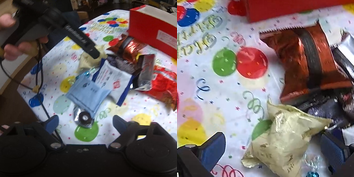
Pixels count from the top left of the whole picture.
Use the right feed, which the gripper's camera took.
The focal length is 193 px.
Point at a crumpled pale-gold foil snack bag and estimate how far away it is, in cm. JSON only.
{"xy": [285, 144], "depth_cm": 15.8}
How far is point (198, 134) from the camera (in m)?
0.206
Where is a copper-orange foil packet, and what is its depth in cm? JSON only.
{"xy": [308, 62], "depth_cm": 19.4}
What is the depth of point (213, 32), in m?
0.273
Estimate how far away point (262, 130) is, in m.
0.209
